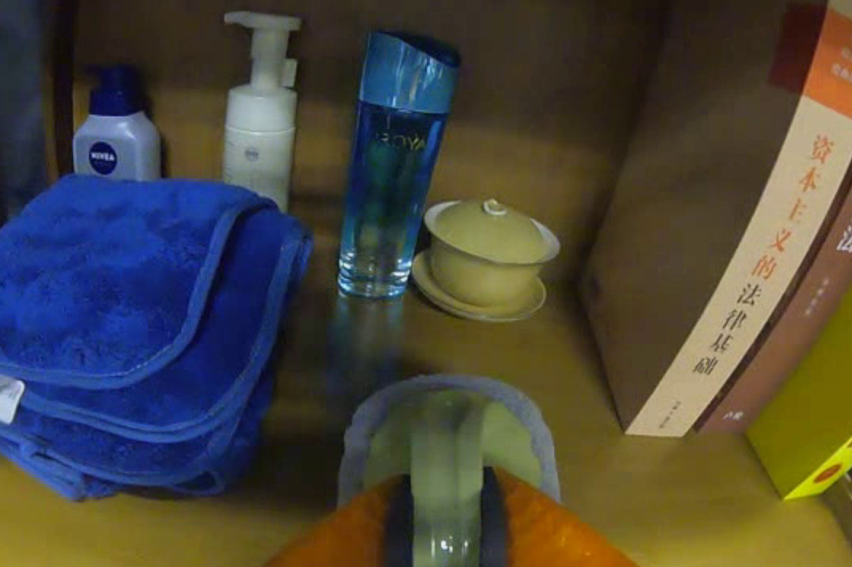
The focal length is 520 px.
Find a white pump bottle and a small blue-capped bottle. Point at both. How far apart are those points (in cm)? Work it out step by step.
White pump bottle: at (261, 101), depth ≈ 27.7 cm
Small blue-capped bottle: at (410, 61), depth ≈ 24.2 cm
Difference across the image ≈ 8.9 cm
Depth difference = 27.7 − 24.2 = 3.5 cm
Straight-line distance = √(difference across the image² + depth difference²) = √(8.9² + 3.5²) = 9.6 cm
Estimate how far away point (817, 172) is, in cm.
17.4
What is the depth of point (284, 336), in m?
0.280
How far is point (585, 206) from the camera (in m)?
0.362
